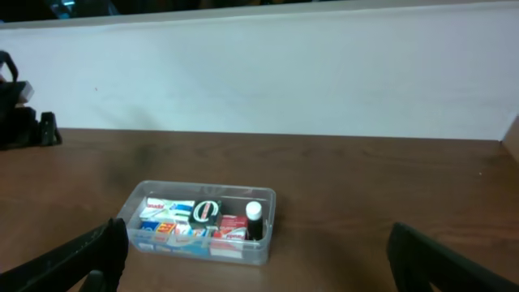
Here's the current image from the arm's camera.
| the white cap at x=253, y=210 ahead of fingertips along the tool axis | 32.8 centimetres |
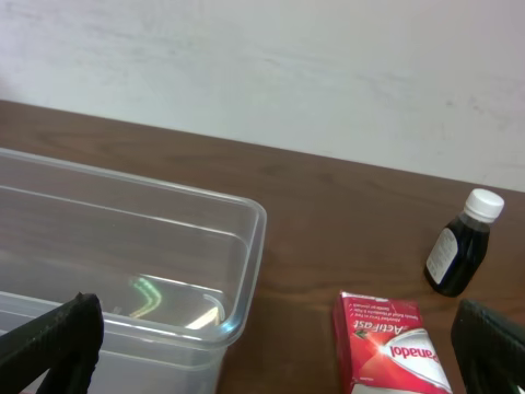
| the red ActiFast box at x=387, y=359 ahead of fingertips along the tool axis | 10.6 centimetres |
